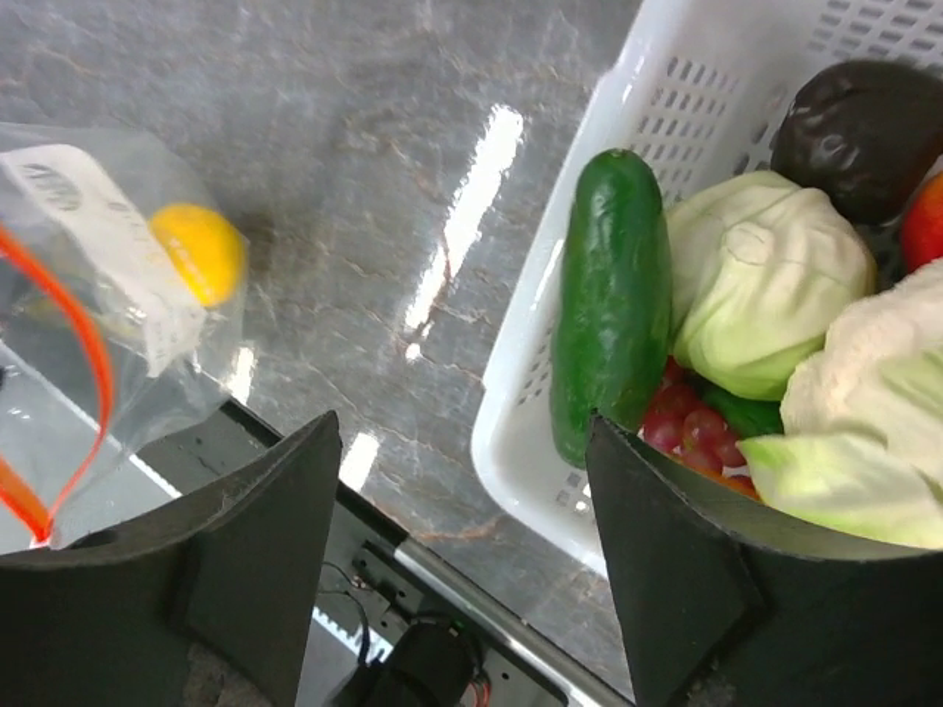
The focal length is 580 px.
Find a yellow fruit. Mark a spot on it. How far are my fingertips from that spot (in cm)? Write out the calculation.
Where the fingertips would meet: at (461, 435), depth ≈ 14.9 cm
Yellow fruit: at (201, 242), depth ≈ 38.3 cm
Forward = object depth − fingertip depth = 38.3 − 14.9 = 23.4 cm
Right of the fingertips ≈ -17.7 cm
Down from the fingertips ≈ -9.6 cm
Distance = √(forward² + right² + down²) = √(23.4² + (-17.7)² + (-9.6)²) = 30.9 cm
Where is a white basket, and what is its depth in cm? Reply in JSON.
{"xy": [699, 89], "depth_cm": 22.6}
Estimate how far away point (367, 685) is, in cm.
36.0
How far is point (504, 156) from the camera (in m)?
0.347
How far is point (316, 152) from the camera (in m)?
0.401
